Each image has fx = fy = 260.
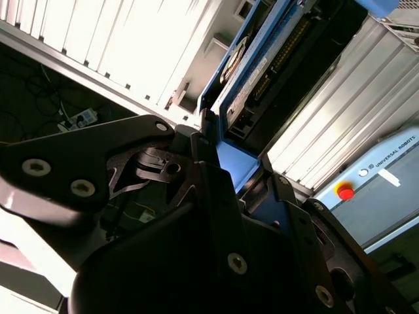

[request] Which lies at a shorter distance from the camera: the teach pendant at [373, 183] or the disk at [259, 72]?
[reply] the disk
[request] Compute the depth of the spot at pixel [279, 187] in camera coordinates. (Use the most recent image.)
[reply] 12.1 cm
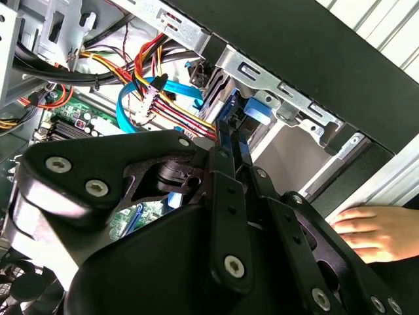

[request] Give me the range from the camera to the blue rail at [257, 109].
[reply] 15.3 cm
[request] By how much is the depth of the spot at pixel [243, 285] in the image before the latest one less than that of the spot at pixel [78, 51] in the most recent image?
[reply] 16.7 cm
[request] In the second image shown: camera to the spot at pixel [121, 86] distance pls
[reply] 30.0 cm
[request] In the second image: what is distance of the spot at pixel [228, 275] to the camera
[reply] 6.2 cm
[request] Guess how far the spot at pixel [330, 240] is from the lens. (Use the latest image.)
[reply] 10.0 cm
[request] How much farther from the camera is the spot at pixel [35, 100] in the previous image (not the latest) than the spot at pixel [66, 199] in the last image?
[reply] 130.3 cm
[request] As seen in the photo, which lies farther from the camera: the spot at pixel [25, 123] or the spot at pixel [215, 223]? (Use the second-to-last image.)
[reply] the spot at pixel [25, 123]
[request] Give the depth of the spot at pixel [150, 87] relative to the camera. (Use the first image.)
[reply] 47.1 cm
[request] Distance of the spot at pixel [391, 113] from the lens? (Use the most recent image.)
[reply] 14.2 cm
